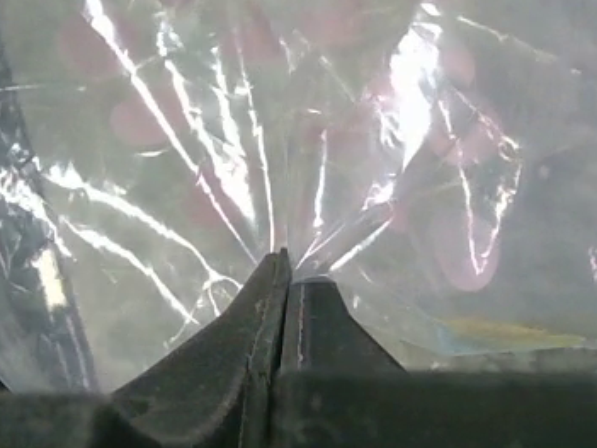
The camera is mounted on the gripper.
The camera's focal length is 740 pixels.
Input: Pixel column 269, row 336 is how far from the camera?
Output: Roughly 10.1 cm from the viewpoint.
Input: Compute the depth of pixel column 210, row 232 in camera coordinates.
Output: The camera is 26.1 cm from pixel column 210, row 232.
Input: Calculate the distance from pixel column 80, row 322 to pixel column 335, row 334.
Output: Approximately 19.9 cm.
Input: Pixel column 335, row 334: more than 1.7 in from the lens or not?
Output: yes
